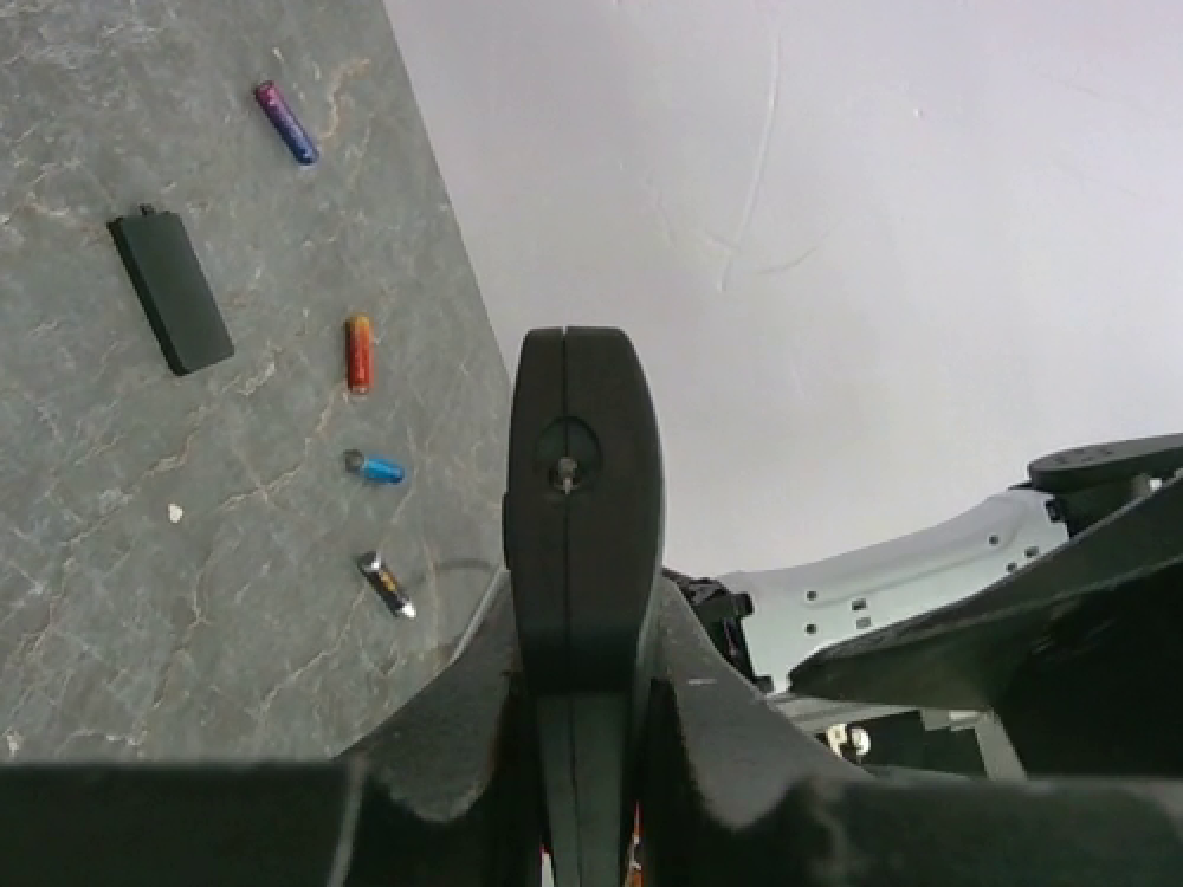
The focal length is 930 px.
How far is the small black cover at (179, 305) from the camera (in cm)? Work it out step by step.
Physical size ≈ 5.8 cm
Edges: (139, 212), (206, 366)
Size in the image = √((206 − 139)² + (366 − 212)²) = 168 px
Distance from the camera = focal length × physical size / size in the image = 930 × 5.8 / 168 = 32.1 cm
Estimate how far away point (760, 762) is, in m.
0.08
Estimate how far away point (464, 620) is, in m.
0.54
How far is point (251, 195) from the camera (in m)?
0.42
